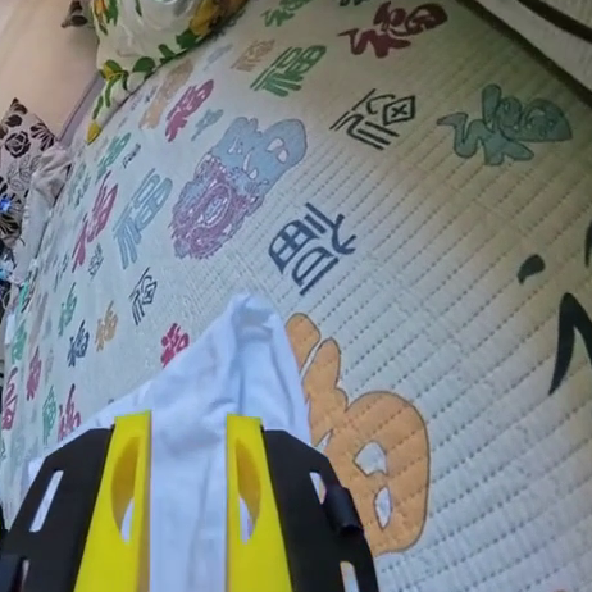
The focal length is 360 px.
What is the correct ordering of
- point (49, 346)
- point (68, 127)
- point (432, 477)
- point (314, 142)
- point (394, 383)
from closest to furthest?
point (432, 477), point (394, 383), point (314, 142), point (49, 346), point (68, 127)

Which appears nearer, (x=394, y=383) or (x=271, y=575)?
(x=271, y=575)

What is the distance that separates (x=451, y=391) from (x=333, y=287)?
12.1 cm

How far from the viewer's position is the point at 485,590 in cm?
14.0

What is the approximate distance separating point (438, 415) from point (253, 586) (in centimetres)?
17.7

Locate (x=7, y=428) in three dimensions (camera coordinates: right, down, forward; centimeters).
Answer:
(-95.3, 38.1, 88.0)

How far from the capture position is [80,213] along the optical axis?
96.4cm

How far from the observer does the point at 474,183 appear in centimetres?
25.8

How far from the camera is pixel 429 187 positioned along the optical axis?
27.9 centimetres

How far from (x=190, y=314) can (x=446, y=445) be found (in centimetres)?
29.2

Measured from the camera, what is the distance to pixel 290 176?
37.8 centimetres

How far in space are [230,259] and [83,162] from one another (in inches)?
45.80

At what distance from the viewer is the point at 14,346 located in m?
1.084

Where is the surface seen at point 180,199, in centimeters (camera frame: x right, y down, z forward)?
(-15.8, -14.6, 51.6)

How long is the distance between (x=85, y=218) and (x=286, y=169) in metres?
0.741

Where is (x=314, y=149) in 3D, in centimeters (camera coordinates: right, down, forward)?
(2.4, -15.0, 37.5)

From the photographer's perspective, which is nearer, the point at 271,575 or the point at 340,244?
the point at 271,575

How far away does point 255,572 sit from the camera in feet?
0.185

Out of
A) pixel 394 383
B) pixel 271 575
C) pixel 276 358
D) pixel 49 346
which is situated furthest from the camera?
pixel 49 346

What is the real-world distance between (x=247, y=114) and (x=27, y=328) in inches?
42.72

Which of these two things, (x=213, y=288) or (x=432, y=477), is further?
(x=213, y=288)

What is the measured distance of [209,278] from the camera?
0.392 meters

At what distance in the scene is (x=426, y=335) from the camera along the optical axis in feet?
0.761
